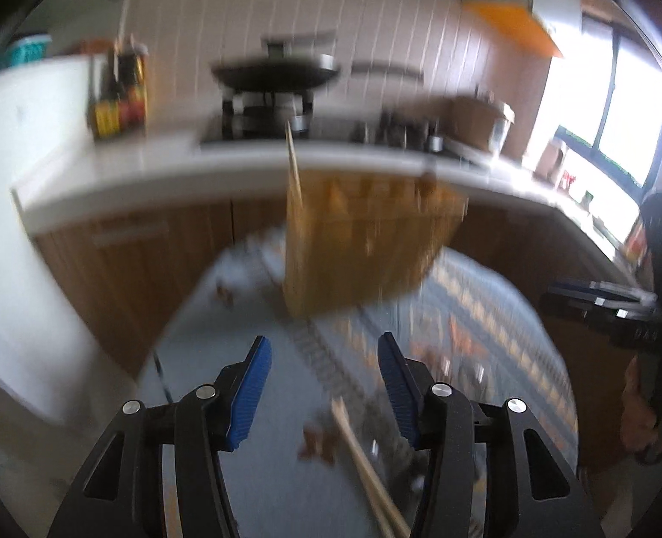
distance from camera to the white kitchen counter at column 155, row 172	28.6 cm
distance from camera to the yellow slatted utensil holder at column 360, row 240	23.4 cm
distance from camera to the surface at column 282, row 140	43.1 cm
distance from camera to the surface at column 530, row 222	72.1 cm
